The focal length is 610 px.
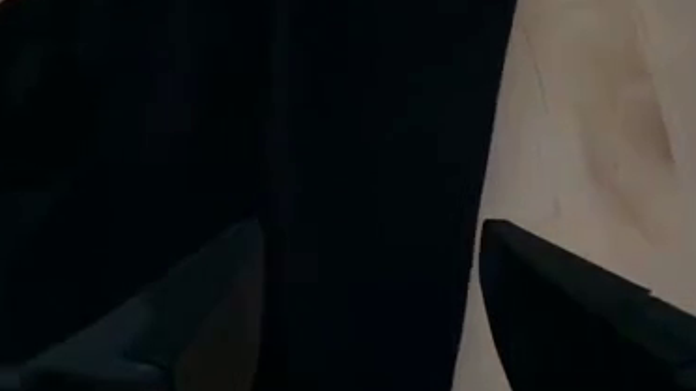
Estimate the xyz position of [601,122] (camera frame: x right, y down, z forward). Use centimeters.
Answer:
(14.2, -4.1, 34.2)

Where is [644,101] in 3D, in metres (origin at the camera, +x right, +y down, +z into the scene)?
(0.168, -0.054, 0.347)

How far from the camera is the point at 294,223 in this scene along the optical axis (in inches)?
12.49

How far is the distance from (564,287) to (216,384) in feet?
0.150

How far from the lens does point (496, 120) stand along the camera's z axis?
1.126 feet

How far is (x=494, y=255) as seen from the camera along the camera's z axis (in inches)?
3.94

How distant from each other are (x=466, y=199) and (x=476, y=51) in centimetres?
9.5

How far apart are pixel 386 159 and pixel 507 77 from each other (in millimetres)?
91

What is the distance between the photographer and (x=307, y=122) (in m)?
0.339

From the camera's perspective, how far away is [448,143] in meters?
0.336

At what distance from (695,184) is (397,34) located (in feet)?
0.597

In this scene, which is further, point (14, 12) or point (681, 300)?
point (14, 12)

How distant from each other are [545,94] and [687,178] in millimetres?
86

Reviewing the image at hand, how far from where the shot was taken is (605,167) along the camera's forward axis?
0.332m

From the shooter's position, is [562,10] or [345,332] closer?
[345,332]

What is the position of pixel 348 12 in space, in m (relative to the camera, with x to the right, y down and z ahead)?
(0.000, -0.113, 0.367)

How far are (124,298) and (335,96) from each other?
0.515 feet

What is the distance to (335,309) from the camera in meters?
0.301

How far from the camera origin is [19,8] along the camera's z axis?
1.234 feet

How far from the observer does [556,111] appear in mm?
345
